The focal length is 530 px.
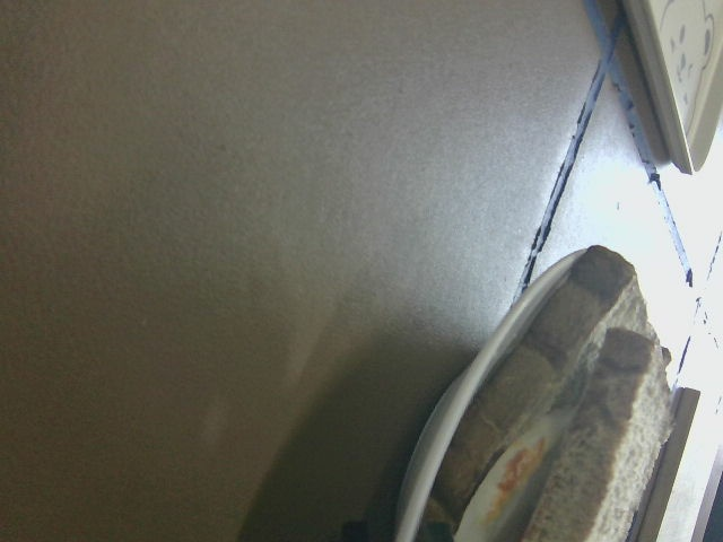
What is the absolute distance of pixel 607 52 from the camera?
0.241m

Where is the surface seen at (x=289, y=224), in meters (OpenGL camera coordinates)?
(-0.017, 0.012, -0.126)

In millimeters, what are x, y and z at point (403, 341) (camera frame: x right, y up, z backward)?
(13, -22, -169)

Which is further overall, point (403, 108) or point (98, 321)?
point (403, 108)

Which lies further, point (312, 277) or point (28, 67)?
point (312, 277)

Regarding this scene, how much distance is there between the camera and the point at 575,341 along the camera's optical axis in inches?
6.29

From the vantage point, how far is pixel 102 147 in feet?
0.303

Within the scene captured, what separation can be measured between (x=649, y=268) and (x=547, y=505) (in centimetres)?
27.2

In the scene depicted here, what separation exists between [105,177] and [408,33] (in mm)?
90

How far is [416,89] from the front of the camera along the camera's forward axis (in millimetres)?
150

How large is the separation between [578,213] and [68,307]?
8.93 inches

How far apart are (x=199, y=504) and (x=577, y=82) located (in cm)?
21.4

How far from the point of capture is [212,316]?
0.116m

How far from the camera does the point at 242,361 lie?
124mm

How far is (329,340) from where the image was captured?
0.472 feet

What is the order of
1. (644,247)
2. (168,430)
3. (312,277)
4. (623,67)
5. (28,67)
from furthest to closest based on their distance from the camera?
(644,247) > (623,67) > (312,277) > (168,430) > (28,67)

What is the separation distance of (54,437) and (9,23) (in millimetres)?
70

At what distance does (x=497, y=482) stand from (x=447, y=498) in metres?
0.015

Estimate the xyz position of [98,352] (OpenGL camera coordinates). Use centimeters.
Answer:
(-5.0, -1.5, -9.9)

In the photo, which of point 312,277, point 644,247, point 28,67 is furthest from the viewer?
point 644,247

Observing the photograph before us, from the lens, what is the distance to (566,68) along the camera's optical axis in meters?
0.214

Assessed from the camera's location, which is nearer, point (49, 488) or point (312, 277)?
point (49, 488)

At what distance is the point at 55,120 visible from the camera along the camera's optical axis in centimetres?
8.6
